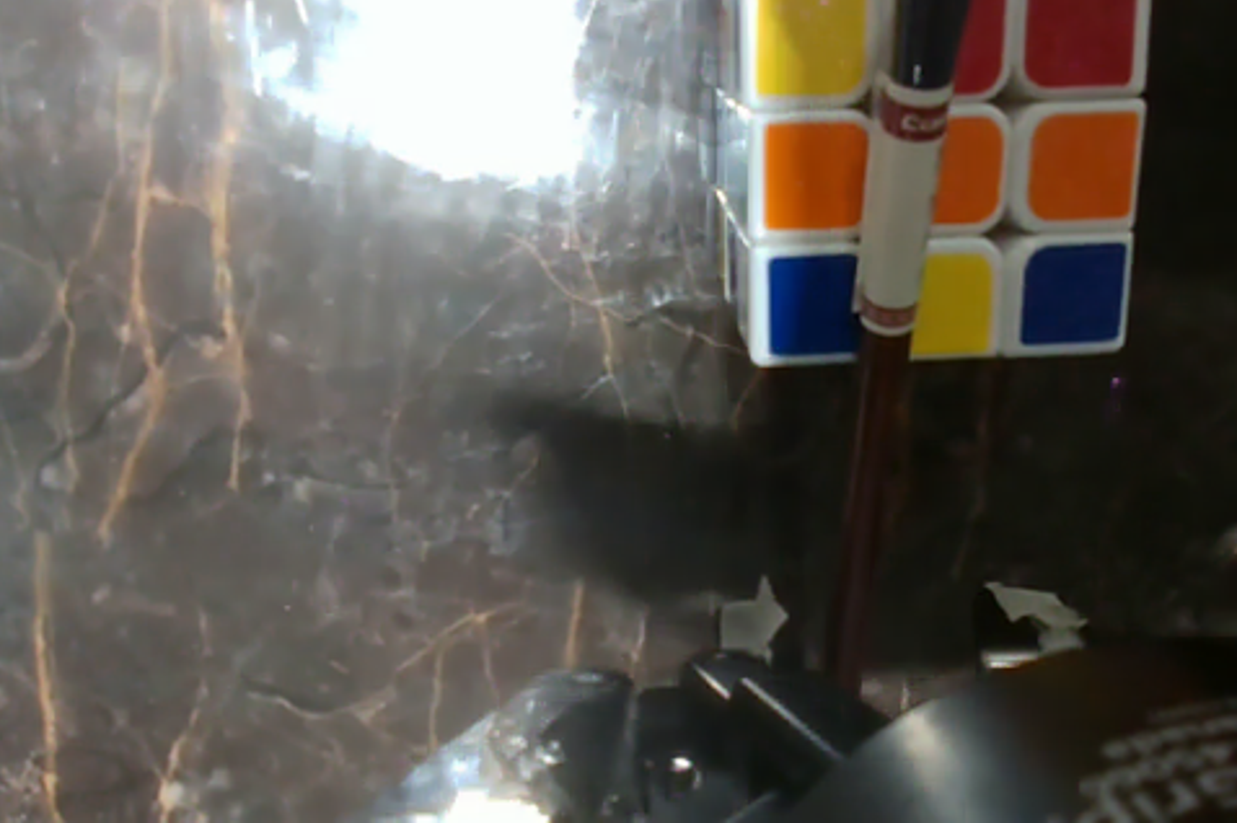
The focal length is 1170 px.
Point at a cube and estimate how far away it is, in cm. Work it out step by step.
Position in the image: (1064, 267)
Endpoints: (1005, 295), (1127, 295)
Apparent size = 1127 − 1005 = 122 px
True size ≈ 1.8 cm
Depth = focal length × true size / apparent size = 1170 × 1.8 / 122 = 17.3 cm
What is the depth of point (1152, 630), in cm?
25.1
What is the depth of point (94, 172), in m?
0.211
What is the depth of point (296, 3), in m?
0.204
